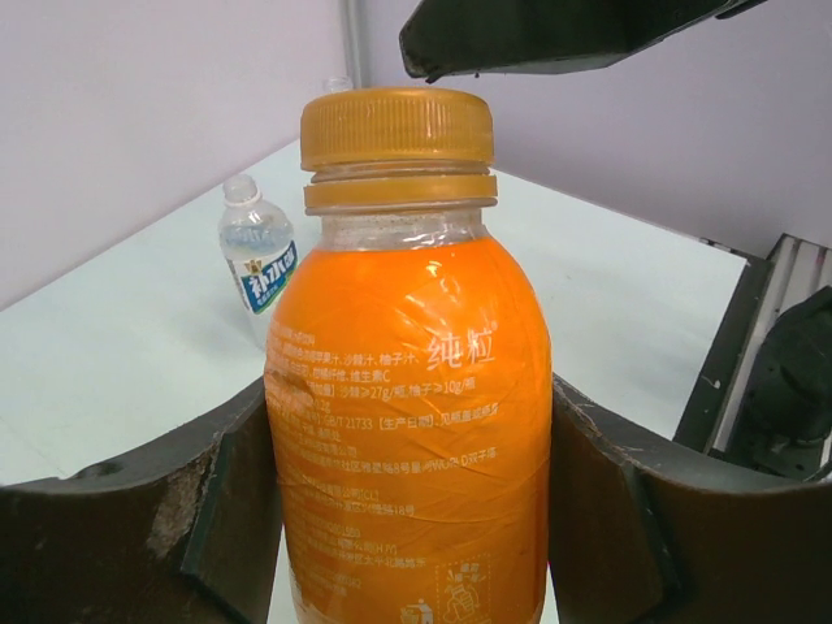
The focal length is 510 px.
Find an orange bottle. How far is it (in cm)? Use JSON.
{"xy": [408, 367], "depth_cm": 9.3}
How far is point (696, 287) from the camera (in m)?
0.62
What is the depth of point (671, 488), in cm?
3.3
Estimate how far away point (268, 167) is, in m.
0.81
